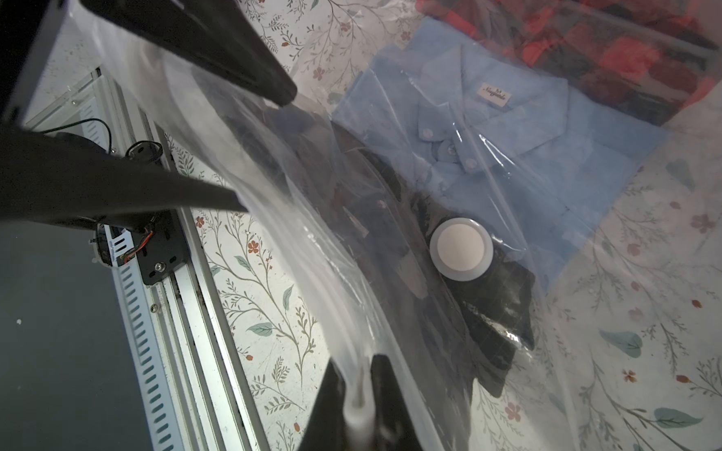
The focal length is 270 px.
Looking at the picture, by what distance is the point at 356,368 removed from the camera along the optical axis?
0.082 m

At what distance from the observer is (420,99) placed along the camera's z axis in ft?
1.073

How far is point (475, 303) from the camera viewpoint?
276 millimetres

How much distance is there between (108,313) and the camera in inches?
15.11

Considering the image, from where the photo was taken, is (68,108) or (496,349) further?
(68,108)

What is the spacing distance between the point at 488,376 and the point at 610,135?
0.831 feet

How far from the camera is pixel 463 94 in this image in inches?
12.29

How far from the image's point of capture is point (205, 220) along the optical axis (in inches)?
14.84

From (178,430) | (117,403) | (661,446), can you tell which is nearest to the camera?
(661,446)

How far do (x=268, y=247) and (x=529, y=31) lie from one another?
0.381m

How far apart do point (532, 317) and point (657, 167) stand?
18.5 centimetres

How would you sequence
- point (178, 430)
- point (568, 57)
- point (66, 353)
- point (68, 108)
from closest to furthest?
point (568, 57) < point (178, 430) < point (66, 353) < point (68, 108)

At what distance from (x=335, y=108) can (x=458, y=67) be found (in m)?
0.159

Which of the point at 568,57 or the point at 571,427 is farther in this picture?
the point at 568,57

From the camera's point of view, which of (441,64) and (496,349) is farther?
(441,64)

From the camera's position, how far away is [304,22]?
0.402 meters

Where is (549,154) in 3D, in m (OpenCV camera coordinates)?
(0.195, -0.069, 0.282)

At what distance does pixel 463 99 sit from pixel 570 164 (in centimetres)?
12.8

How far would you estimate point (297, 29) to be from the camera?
1.323ft

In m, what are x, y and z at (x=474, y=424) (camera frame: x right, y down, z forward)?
(0.107, 0.175, 0.265)

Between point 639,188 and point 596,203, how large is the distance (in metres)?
0.044

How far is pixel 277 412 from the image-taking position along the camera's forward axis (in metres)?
0.310

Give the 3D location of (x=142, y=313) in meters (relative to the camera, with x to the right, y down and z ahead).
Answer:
(-0.295, 0.110, 0.371)
